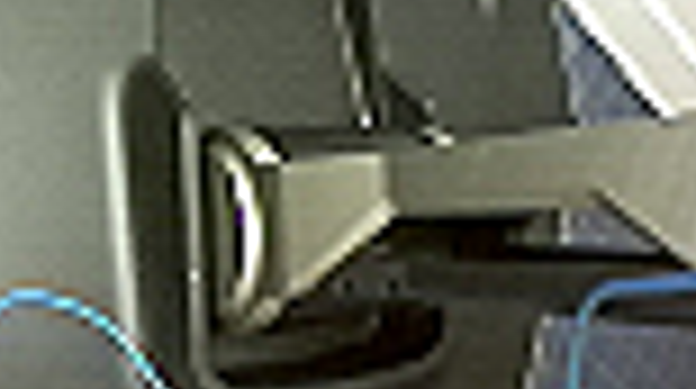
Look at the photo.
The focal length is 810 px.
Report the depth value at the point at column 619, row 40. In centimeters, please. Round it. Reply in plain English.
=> The point at column 619, row 40 has a depth from the camera of 131 centimeters.
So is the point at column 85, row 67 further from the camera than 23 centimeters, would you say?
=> Yes.
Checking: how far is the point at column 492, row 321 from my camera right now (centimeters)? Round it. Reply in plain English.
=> The depth of the point at column 492, row 321 is 66 centimeters.
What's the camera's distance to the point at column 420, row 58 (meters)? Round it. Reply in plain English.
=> The point at column 420, row 58 has a depth from the camera of 0.67 meters.
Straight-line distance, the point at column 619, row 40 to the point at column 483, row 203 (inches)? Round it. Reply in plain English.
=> The point at column 619, row 40 and the point at column 483, row 203 sit about 41 inches from each other.
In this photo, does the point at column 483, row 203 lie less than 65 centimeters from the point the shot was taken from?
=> Yes.
